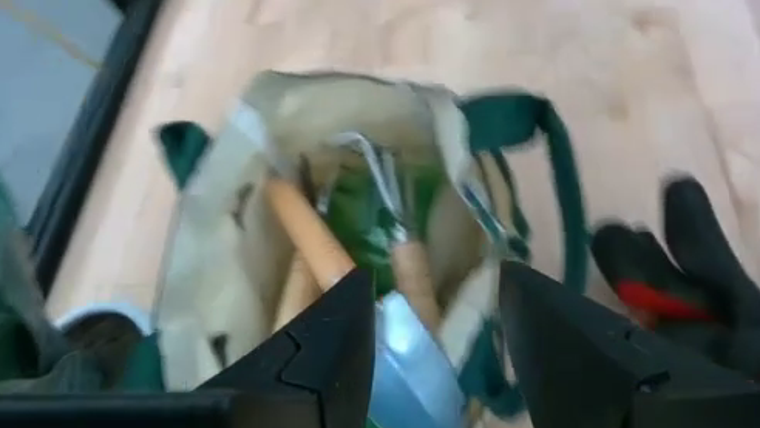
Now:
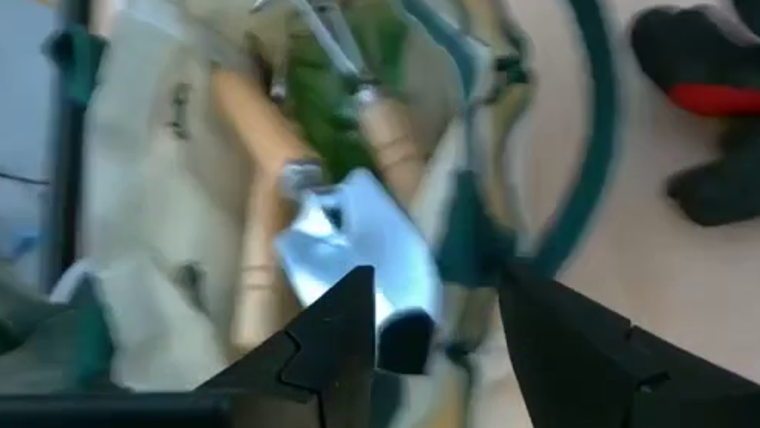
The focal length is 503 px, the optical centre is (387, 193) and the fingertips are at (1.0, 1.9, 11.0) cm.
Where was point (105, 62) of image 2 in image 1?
[205, 155]
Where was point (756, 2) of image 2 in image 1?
[683, 244]
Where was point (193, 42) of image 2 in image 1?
[267, 154]
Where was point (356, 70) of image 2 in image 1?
[395, 212]
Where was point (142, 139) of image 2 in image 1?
[212, 221]
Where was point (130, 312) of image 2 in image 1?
[176, 365]
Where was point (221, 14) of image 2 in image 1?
[291, 138]
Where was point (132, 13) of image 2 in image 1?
[234, 123]
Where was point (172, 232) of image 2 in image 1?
[217, 305]
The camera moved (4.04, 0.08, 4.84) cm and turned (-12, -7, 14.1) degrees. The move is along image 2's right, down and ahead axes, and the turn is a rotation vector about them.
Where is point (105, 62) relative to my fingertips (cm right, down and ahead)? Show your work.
Match in image 1: (205, 155)
Lens distortion: small
Corrected for the turn = (205, 155) rotated by (12, 7, -14.1) degrees = (251, 89)
Shift in x = 251 - 105 = 146 px
Pixels from centre = 251 - 387 = -136 px
Depth = (focal length * move right - pixels from centre * move ahead) / shift = (503 * 4.04 - (-136) * 4.84) / 146 = (2032.12 - (-658.24)) / 146 = 2690.36 / 146 = 18.4 cm
Right of the camera = (x - centre x) * depth / focal length = (105 - 387) * 18.4 / 503 = -10.3 cm
Down from the camera = (y - centre y) * depth / focal length = (62 - 193) * 18.4 / 503 = -4.8 cm
From the fingertips = (right, down, depth) - fingertips = (-10.3, -4.8, 18.4) - (1.0, 1.9, 11.0) = (-11.3, -6.7, 7.4) cm
Between the fingers? no
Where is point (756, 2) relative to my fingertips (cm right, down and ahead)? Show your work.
Match in image 1: (683, 244)
Lens distortion: small
Corrected for the turn = (683, 244) rotated by (12, 7, -14.1) degrees = (769, 49)
Shift in y = 49 - 2 = 47 px
Pixels from centre = 49 - 193 = -144 px
Depth = (focal length * move down - pixels from centre * move ahead) / shift = (503 * 0.08 - (-144) * 4.84) / 47 = (40.24 - (-696.96)) / 47 = 737.2 / 47 = 15.7 cm
Right of the camera ≈ 11.7 cm
Down from the camera ≈ -6.1 cm
From the fingertips = (right, down, depth) - fingertips = (11.7, -6.1, 15.7) - (1.0, 1.9, 11.0) = (10.7, -8.0, 4.7) cm
Between the fingers? no
